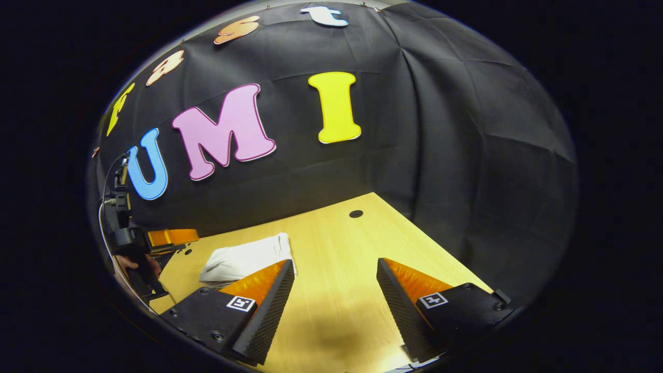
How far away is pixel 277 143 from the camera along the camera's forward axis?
1.785 feet

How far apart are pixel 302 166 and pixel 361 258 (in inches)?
16.33

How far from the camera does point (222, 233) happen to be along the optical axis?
0.682 metres

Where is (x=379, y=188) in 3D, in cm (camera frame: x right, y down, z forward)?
(20.9, -0.9, 72.0)

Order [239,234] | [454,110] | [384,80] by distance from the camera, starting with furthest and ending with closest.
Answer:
[239,234] → [384,80] → [454,110]

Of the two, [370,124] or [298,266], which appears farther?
[370,124]

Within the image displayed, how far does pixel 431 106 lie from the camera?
439mm

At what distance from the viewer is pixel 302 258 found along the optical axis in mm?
456

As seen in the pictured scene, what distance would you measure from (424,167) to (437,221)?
266 millimetres

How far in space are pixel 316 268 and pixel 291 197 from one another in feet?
1.160

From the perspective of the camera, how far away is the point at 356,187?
27.76 inches

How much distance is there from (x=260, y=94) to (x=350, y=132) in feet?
1.214

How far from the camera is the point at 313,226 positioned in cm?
60.8

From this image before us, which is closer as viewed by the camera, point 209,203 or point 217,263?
point 217,263

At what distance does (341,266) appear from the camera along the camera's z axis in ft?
1.312

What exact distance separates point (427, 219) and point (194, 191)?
3.376ft

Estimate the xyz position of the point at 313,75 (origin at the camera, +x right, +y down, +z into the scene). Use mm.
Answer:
(-69, -458, 448)

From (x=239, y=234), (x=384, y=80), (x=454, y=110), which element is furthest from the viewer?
(x=239, y=234)

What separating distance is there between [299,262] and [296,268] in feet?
0.082

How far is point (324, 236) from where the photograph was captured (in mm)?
540

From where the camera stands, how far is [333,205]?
727 millimetres

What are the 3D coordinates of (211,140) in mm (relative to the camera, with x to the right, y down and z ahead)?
(-450, -211, 469)

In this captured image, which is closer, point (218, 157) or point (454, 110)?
point (454, 110)
